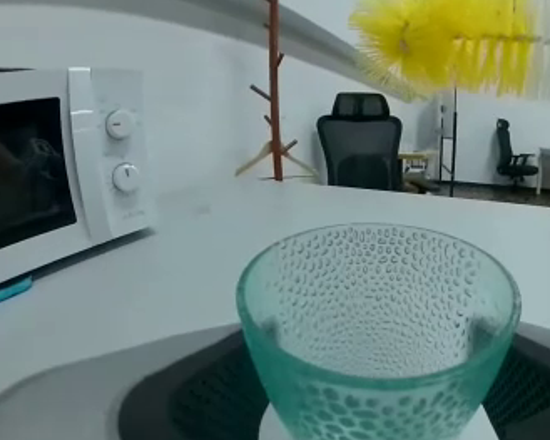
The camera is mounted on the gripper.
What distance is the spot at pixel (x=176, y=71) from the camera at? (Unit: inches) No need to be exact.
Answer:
around 33 inches
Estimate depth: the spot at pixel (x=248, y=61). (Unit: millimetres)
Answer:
around 1045 millimetres
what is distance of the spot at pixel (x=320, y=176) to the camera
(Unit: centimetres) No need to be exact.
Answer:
around 155 centimetres
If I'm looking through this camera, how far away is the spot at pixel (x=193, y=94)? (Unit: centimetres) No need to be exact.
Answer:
around 91 centimetres
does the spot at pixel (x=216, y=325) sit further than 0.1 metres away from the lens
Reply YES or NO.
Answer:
YES
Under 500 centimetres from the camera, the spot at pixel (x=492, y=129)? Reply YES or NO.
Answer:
YES
